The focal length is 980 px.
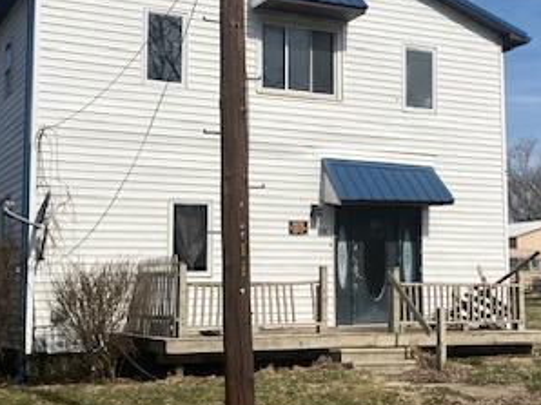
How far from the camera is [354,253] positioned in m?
17.9

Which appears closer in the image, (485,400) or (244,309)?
(244,309)

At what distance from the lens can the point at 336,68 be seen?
18.0m

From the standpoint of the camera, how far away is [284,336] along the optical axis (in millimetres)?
14920

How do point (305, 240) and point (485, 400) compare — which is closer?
point (485, 400)

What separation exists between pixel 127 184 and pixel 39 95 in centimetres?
199

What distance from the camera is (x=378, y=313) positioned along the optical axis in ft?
59.5

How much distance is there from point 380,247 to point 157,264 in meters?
4.47

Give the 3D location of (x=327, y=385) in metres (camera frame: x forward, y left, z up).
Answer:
(13.00, -0.76, -2.42)

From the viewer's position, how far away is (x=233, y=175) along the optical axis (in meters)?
8.02

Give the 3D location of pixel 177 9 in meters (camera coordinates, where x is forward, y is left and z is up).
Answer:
(16.84, 1.59, 3.29)

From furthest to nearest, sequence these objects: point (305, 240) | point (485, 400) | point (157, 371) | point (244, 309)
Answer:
point (305, 240), point (157, 371), point (485, 400), point (244, 309)

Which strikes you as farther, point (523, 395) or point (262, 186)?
point (262, 186)

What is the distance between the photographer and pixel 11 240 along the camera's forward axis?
15631 millimetres

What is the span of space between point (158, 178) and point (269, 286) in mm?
2558

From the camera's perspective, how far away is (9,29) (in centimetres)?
1780

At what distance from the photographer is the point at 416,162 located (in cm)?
1849

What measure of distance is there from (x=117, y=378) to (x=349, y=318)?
501cm

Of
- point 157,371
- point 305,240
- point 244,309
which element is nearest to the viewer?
point 244,309

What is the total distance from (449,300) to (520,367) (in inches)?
98.7

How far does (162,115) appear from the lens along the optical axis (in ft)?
54.2

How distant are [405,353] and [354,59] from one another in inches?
227

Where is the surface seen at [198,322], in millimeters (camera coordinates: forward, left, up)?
(15307, 1109, -1855)
